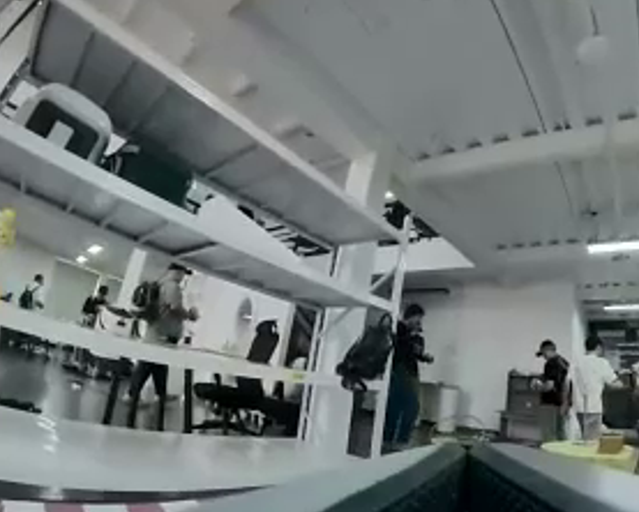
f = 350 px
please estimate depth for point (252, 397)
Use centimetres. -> 317.1 cm.
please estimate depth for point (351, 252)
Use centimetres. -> 254.9 cm.
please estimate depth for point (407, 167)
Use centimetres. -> 316.7 cm.
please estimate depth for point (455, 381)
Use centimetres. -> 508.5 cm.
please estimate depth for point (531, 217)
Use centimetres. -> 346.3 cm.
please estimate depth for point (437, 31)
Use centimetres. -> 188.3 cm.
